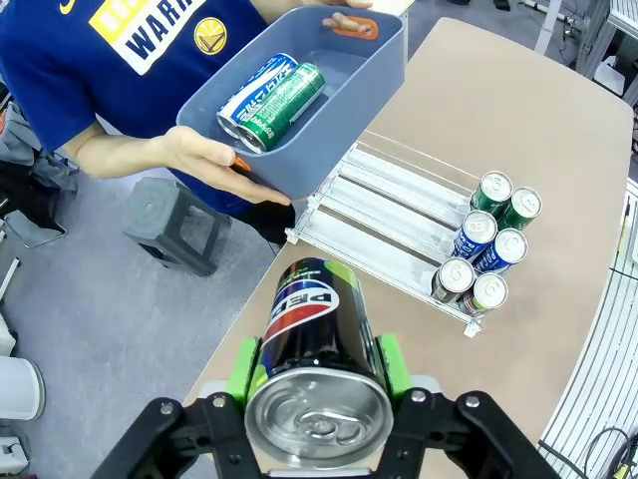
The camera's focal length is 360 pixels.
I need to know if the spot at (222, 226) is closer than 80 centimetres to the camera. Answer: No.
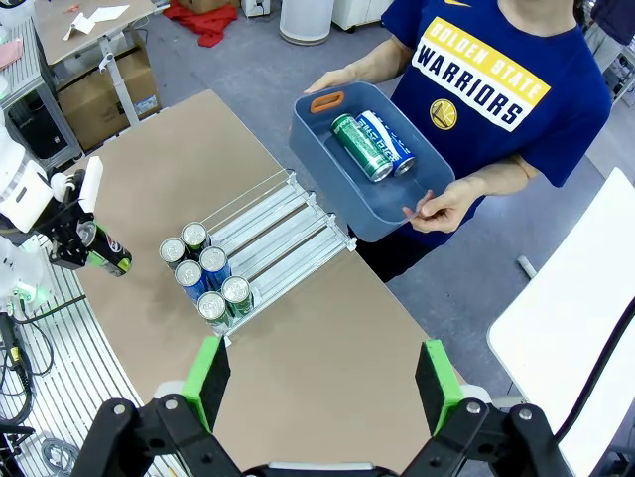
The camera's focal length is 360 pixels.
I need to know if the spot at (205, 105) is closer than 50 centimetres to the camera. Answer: No.
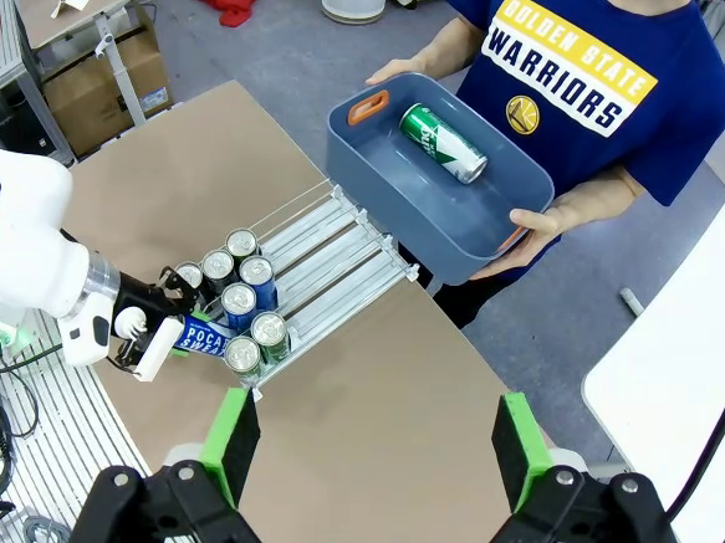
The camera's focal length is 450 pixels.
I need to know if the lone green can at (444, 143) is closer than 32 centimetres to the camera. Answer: No.
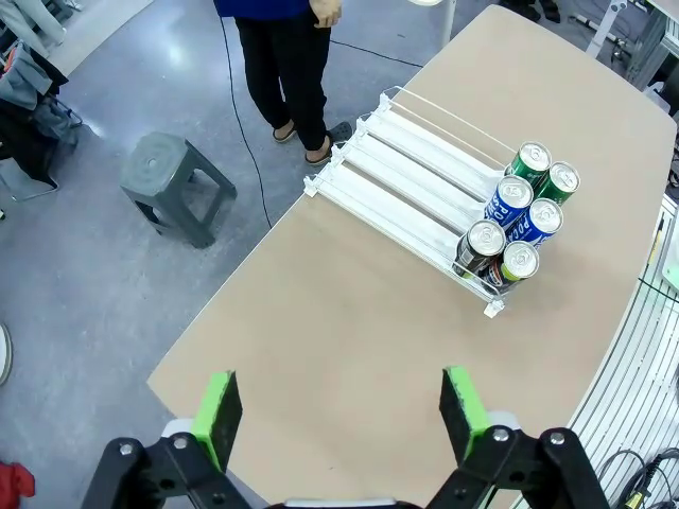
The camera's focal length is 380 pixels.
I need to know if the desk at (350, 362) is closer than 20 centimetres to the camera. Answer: No.
